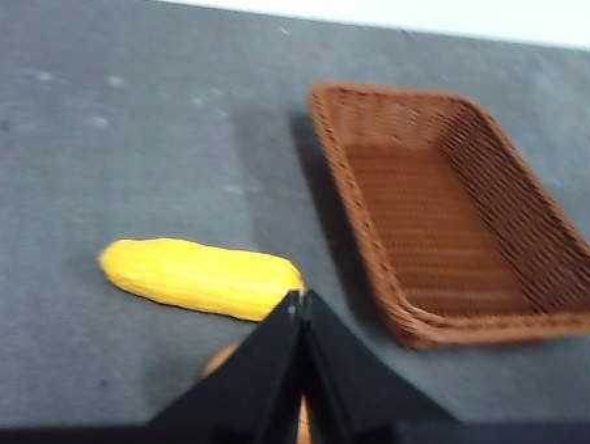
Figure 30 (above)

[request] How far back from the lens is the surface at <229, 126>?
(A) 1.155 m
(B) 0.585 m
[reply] (B)
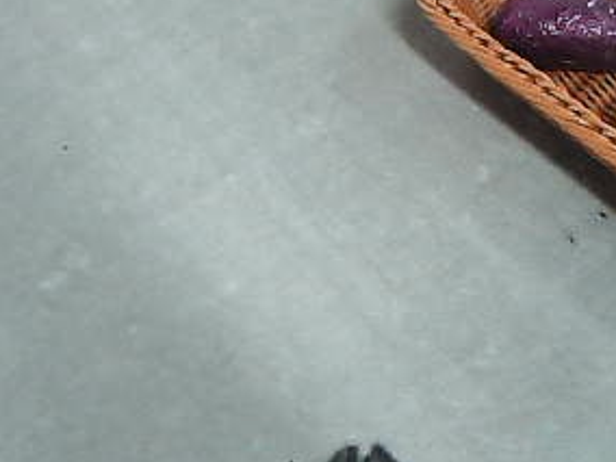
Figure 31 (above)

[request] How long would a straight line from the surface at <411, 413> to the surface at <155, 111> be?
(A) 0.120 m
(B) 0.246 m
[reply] (B)
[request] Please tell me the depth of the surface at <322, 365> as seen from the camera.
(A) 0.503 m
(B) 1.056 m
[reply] (A)
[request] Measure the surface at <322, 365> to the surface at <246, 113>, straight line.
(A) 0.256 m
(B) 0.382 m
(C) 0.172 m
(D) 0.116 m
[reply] (C)
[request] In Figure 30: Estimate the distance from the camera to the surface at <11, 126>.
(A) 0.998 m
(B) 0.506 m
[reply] (B)
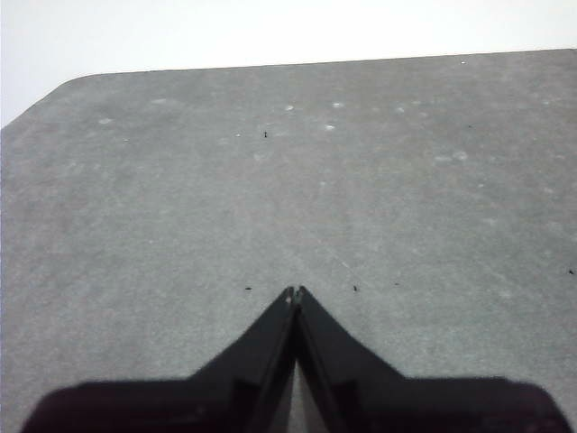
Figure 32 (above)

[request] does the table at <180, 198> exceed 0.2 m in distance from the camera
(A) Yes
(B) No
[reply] (A)
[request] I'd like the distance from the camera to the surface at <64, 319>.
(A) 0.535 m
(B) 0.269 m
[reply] (B)
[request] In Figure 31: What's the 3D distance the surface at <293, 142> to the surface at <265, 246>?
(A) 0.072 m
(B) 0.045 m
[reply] (A)
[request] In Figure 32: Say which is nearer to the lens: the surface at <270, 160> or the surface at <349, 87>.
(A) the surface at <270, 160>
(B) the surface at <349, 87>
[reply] (A)
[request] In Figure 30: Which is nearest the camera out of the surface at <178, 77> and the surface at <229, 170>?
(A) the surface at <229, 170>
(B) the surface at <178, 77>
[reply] (A)
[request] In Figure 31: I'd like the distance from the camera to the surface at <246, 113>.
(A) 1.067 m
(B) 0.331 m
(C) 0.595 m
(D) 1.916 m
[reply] (C)
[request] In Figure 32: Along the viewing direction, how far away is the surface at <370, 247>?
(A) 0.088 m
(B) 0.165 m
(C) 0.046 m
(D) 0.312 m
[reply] (D)
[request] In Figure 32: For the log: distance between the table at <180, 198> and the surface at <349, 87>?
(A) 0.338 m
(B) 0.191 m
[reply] (A)
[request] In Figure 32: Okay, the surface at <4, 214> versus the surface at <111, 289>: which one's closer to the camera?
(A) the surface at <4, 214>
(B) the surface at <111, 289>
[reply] (B)
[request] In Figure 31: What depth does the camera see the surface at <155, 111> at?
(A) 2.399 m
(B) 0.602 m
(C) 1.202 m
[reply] (B)
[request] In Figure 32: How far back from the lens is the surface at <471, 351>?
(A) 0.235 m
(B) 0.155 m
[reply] (A)
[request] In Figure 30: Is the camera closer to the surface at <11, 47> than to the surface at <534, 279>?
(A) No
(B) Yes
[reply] (A)
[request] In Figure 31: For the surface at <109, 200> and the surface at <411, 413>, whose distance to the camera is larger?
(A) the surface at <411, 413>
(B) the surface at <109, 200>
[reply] (B)
